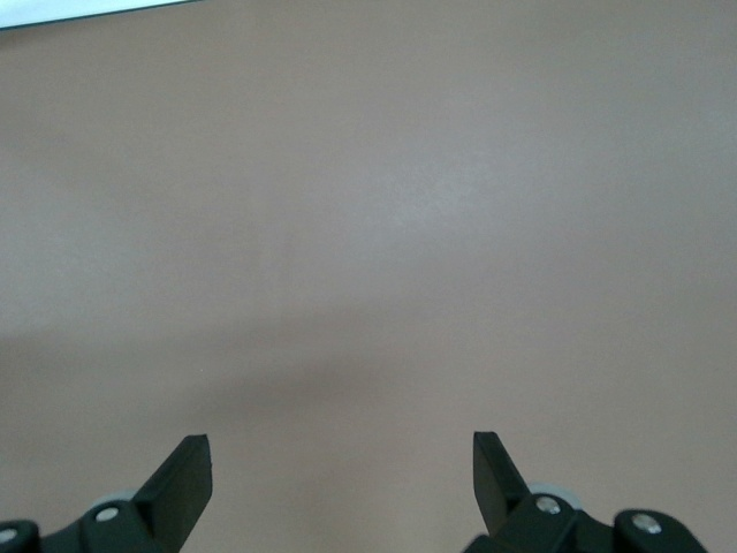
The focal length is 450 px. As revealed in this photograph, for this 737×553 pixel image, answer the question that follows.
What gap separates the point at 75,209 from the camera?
2.087ft

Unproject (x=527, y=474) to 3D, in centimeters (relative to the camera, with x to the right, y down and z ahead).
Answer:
(23.0, 28.8, 65.1)

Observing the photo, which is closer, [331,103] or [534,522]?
[534,522]

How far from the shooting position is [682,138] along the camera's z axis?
0.612 m

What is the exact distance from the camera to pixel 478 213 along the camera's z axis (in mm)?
625

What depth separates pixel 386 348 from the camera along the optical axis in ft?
2.108

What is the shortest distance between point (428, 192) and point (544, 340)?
0.878 feet

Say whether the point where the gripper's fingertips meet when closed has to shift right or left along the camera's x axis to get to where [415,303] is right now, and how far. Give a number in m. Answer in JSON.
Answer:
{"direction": "right", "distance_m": 0.073}

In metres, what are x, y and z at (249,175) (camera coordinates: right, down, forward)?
(-0.172, -0.144, 0.626)

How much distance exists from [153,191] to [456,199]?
428mm

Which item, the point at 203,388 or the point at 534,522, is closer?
the point at 534,522

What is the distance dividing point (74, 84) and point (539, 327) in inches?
29.22

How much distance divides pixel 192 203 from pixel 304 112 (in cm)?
20.3

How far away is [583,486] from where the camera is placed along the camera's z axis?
25.60 inches

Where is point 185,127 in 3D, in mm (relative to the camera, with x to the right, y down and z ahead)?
(-260, -211, 620)

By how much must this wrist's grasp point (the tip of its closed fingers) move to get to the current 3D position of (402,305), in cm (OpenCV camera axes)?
(5.5, -2.0, 47.5)

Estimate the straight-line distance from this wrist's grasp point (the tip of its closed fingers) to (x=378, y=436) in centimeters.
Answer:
51.9

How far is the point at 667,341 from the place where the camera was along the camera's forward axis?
0.633 metres

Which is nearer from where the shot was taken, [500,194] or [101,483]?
[500,194]

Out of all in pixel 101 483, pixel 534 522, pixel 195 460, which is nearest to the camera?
pixel 534 522

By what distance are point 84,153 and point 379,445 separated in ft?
1.954

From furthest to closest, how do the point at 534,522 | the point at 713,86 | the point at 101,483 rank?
the point at 101,483
the point at 713,86
the point at 534,522

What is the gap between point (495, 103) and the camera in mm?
612

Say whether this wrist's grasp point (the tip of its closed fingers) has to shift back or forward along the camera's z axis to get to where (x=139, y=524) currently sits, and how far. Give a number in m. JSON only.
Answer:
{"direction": "back", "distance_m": 0.062}

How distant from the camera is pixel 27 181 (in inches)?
24.98

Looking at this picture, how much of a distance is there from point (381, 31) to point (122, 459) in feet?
2.384

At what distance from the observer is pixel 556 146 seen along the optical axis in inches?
24.21
